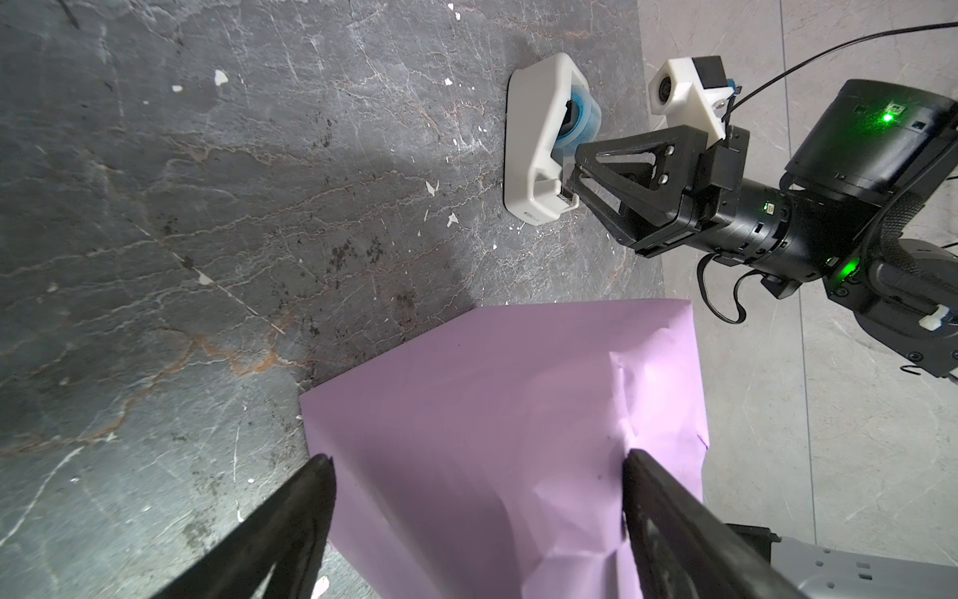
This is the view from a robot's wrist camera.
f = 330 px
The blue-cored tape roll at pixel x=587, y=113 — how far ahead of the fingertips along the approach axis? 21.9 centimeters
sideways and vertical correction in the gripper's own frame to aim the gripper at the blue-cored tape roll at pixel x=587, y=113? Right by 8.6 centimeters, up by 8.2 centimeters
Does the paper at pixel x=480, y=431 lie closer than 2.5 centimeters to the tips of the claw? Yep
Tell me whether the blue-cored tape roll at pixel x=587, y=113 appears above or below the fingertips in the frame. Above
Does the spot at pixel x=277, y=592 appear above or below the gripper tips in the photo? Below
